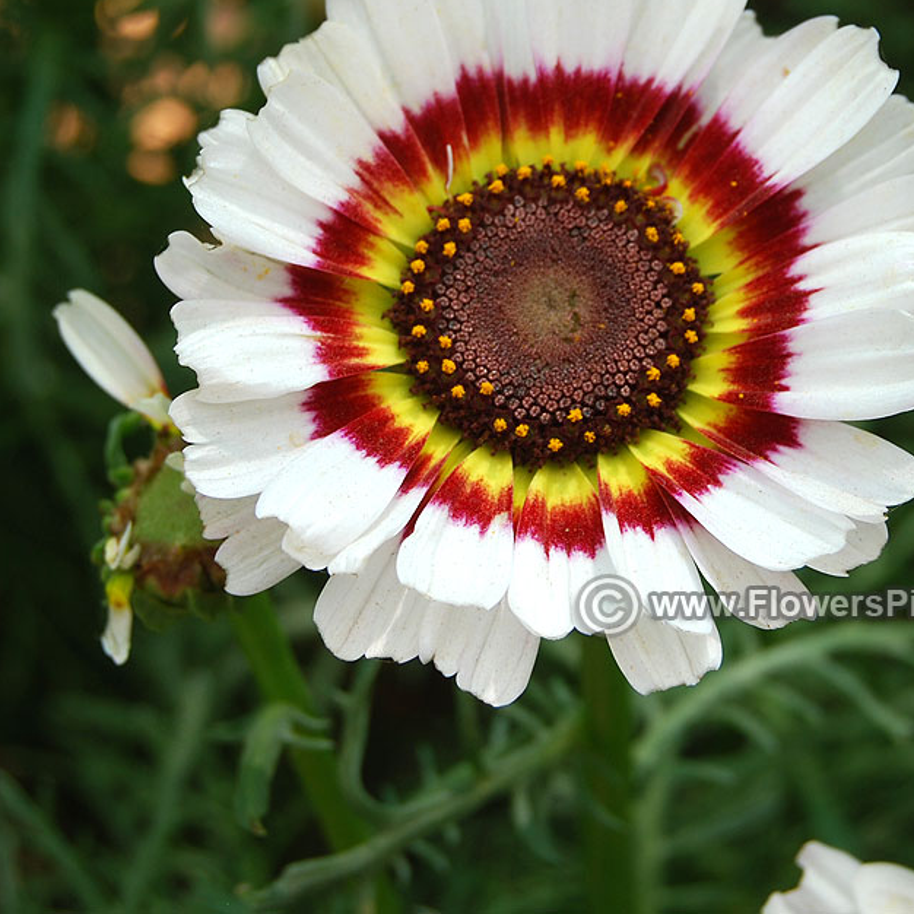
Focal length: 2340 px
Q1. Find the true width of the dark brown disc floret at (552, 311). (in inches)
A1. Best guess: 1.0 inches.

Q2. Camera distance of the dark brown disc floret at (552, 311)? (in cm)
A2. Close to 18.4 centimeters.

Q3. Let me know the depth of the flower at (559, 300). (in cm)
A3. 18.5 centimeters or so.

